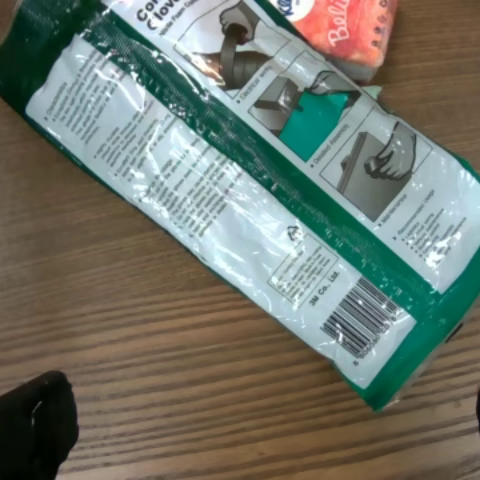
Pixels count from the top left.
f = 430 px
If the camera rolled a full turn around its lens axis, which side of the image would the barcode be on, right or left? Right.
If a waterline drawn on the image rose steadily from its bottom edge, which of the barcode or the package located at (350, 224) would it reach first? The barcode.
